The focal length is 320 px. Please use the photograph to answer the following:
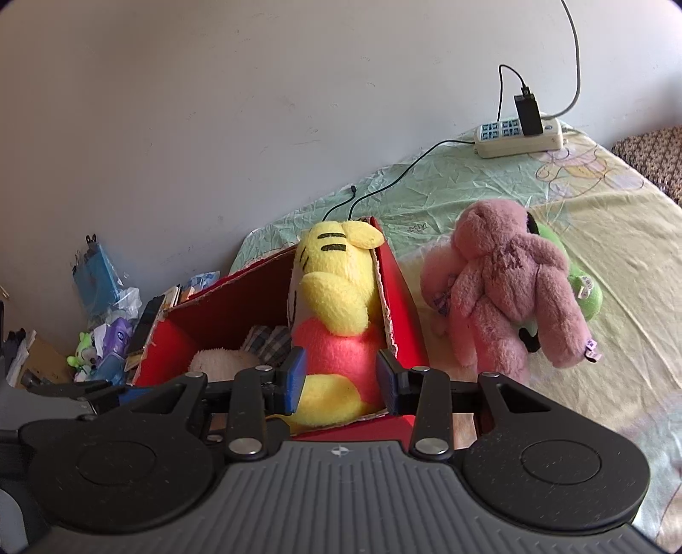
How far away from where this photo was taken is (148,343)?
12.72 inches

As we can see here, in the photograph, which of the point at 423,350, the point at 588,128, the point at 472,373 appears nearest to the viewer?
the point at 472,373

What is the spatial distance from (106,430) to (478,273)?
0.241m

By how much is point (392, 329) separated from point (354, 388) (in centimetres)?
4.3

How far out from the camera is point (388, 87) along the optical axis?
55.0 centimetres

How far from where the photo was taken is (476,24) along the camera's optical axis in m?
0.444

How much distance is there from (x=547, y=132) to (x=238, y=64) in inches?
23.21

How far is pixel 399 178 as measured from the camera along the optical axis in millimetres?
594

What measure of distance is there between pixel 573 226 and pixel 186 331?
51.2 centimetres

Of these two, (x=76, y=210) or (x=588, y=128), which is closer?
(x=588, y=128)

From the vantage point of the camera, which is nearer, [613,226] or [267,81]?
[613,226]

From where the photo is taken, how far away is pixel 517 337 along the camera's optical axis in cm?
19.9

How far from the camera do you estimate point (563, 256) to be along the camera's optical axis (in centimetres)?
19.7

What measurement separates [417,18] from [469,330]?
23.06 inches

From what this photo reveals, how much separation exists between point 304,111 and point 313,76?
0.078 m

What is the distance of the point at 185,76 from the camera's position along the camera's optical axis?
0.511m

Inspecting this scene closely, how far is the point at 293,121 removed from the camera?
0.595 m

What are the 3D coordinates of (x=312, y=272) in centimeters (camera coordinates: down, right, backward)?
(-0.3, -1.8, -19.4)

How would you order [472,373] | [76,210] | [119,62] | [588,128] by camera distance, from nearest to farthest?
1. [472,373]
2. [119,62]
3. [588,128]
4. [76,210]

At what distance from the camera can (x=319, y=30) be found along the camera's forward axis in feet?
1.547

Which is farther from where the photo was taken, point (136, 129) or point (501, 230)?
point (136, 129)

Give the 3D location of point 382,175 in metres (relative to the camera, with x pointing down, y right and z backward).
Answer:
(-0.211, 0.082, -0.636)

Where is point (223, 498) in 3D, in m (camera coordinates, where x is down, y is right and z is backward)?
(0.037, -0.020, -0.041)
